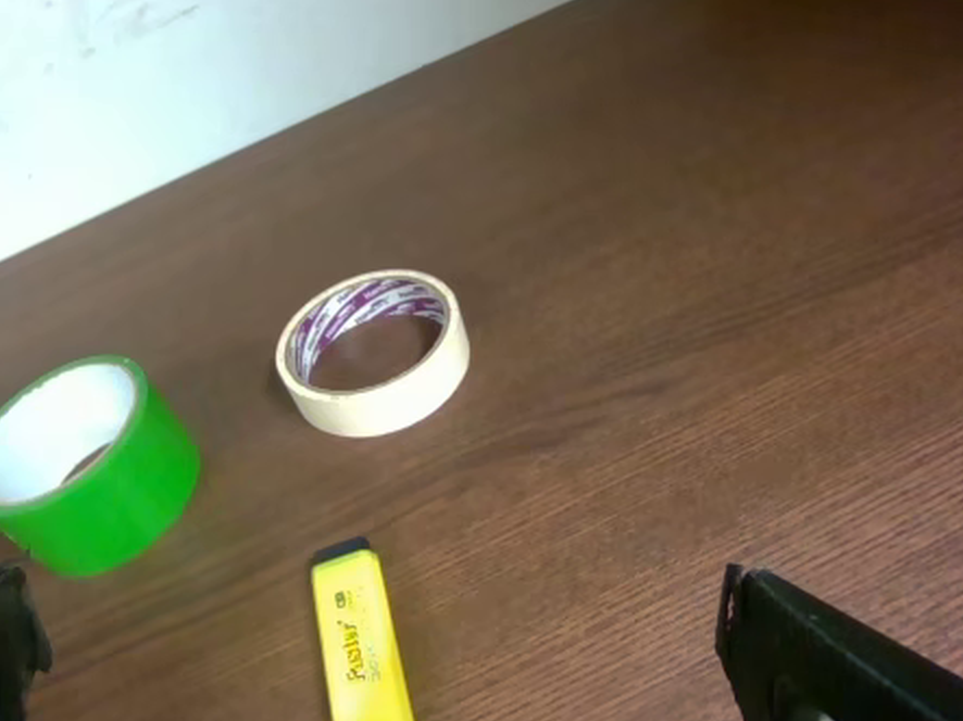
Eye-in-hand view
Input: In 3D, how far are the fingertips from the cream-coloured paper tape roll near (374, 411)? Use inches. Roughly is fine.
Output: It's 8 in.
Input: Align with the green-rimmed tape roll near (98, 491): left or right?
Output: I'm going with left.
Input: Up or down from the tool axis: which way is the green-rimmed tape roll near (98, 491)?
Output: It's down.
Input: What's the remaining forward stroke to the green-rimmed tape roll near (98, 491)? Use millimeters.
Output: Around 161 mm to go.
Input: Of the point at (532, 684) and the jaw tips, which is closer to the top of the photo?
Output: The jaw tips are nearer the top of the photo than the point at (532, 684).
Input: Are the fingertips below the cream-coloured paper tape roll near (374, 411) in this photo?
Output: Yes.
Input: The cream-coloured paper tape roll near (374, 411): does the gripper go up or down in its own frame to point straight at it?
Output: You'd move down.
